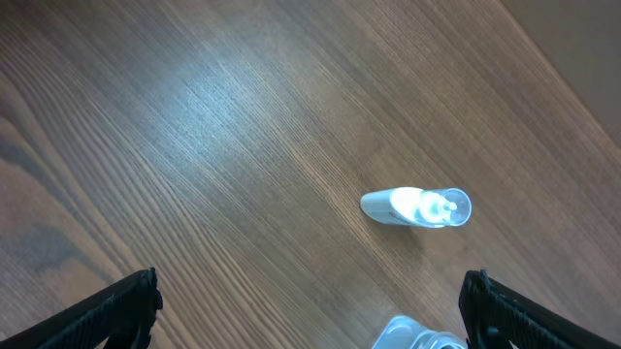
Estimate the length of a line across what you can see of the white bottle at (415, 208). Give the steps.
Physical size ≈ 3.3 cm
Opposite edges: (415, 225), (416, 188)
Size in the image = sqrt((416 - 415)^2 + (225 - 188)^2) = 37 px
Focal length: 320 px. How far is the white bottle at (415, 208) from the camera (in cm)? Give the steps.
Distance = focal length * physical size / size in the image = 320 * 3.3 / 37 = 28.5 cm
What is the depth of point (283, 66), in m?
0.383
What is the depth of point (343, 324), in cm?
35.7
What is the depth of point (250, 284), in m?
0.344
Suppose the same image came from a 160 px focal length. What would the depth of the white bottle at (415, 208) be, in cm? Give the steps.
Distance = focal length * physical size / size in the image = 160 * 3.3 / 37 = 14.3 cm
